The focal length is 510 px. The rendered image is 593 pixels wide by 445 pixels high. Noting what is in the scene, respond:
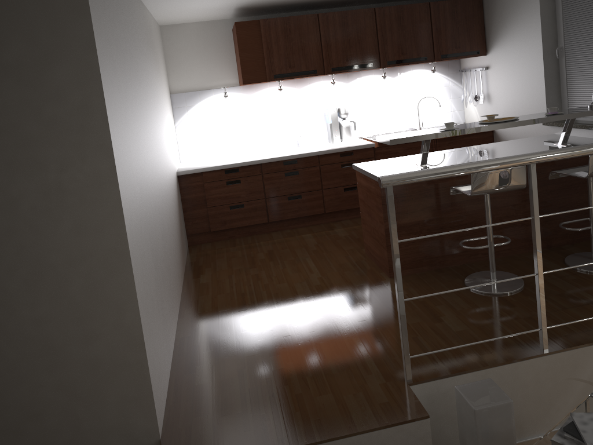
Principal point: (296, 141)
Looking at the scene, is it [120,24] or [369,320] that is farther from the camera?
[369,320]

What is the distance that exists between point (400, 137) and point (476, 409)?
1812 mm

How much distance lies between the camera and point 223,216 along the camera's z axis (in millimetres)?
5274

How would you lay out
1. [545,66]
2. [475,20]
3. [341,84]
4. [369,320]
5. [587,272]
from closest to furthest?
1. [369,320]
2. [587,272]
3. [545,66]
4. [475,20]
5. [341,84]

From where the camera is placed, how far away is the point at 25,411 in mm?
2214

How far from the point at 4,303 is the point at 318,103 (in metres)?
4.26

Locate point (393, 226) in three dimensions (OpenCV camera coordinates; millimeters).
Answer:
(467, 409, 2442)

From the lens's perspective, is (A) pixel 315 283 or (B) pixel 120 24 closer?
(B) pixel 120 24

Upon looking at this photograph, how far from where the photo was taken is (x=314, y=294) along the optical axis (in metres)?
3.70

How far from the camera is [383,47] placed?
5.39 m

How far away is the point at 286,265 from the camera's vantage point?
14.3 feet

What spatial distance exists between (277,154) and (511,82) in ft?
8.37

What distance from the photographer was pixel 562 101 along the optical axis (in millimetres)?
4723

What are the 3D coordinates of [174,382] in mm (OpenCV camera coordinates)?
(-672, 1321, 2784)

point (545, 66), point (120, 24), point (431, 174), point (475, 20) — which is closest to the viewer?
point (431, 174)

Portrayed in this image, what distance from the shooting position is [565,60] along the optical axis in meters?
4.61

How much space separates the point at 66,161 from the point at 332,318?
198cm

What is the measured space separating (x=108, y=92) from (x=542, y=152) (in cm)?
210

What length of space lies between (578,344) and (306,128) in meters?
3.78

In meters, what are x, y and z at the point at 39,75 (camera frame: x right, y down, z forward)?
(-1.06, -0.27, 2.10)

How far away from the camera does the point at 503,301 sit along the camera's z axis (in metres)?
3.24

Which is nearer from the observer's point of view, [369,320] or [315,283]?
[369,320]

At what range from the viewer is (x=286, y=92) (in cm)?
590
